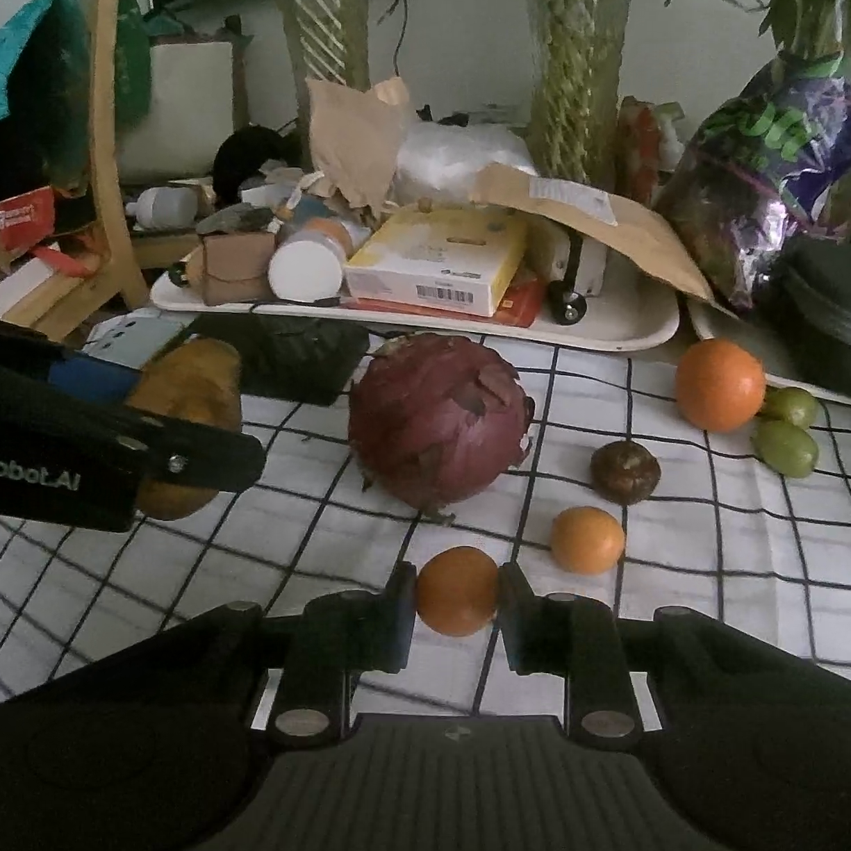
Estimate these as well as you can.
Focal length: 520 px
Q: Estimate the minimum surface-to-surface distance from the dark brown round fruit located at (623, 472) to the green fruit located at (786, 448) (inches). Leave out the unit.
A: 2.7
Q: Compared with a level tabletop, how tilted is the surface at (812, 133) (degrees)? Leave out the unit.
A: 76
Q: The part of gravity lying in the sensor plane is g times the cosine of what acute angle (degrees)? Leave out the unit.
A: 44
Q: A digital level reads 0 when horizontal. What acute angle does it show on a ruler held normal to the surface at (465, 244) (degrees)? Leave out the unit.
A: 84
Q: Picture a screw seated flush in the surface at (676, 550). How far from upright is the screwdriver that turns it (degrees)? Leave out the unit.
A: 0
